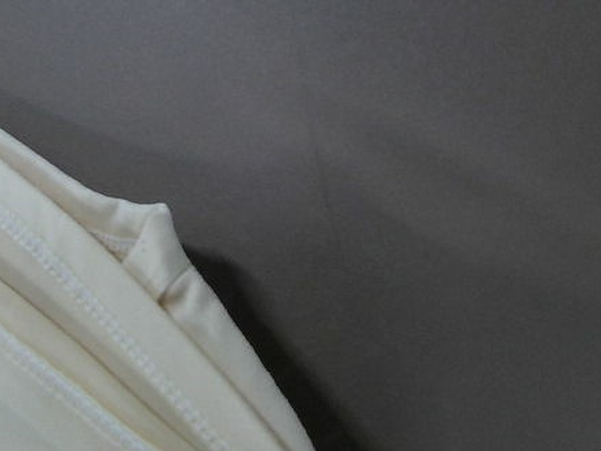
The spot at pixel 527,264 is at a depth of 0.194 metres.
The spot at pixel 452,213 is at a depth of 0.199 metres.
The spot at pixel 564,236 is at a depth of 0.192 metres.
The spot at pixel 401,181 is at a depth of 0.202 metres.
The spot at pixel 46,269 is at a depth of 0.200 metres.
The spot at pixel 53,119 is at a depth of 0.226 metres.
